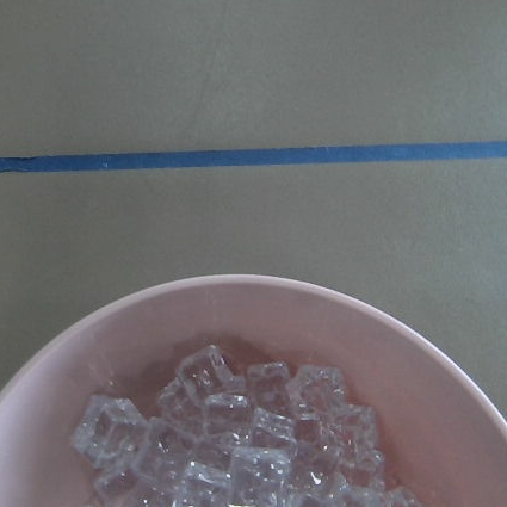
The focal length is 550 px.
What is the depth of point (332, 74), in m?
0.33
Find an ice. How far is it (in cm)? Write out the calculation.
Pixel: (107, 434)
Opposite edges: (93, 466), (126, 398)
Apparent size = √((126 - 93)² + (466 - 398)²) = 76 px
Physical size ≈ 3.2 cm
Depth = focal length · physical size / apparent size = 550 · 3.2 / 76 = 23.2 cm
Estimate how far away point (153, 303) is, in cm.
20.2
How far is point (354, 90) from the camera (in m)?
0.33
